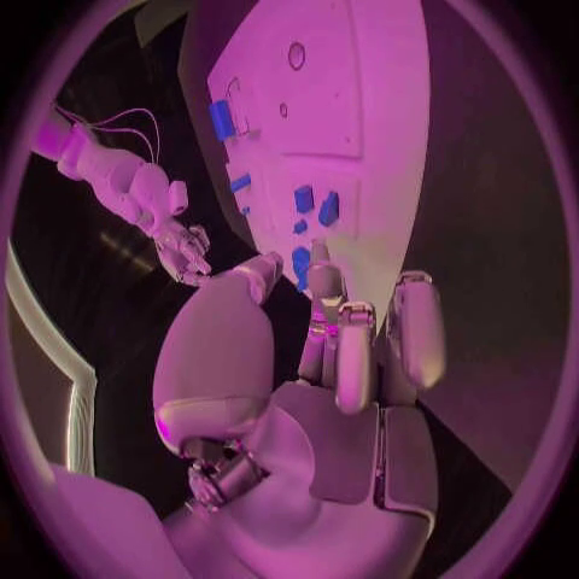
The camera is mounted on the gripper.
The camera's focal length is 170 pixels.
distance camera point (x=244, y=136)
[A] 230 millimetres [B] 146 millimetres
[A]
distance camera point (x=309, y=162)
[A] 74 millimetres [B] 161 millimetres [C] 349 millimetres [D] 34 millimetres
[B]
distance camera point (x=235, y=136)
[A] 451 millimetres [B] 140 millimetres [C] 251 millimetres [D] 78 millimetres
[C]
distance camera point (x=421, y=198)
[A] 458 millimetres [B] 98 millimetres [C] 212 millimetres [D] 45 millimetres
[B]
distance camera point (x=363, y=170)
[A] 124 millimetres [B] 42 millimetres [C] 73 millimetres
[A]
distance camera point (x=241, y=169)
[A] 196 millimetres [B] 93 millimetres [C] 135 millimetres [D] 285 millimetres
[D]
